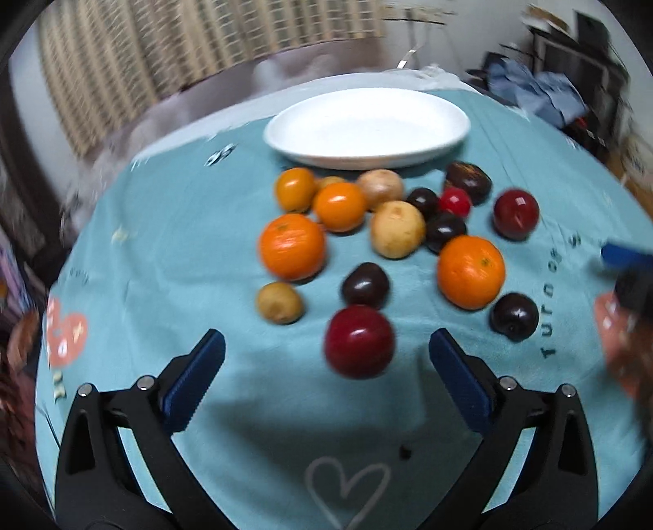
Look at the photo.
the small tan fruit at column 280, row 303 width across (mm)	28
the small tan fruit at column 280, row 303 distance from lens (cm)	14.7
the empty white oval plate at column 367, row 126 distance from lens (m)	0.304
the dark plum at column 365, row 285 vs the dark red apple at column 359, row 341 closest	dark red apple
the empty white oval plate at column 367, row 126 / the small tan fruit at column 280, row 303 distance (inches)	10.7
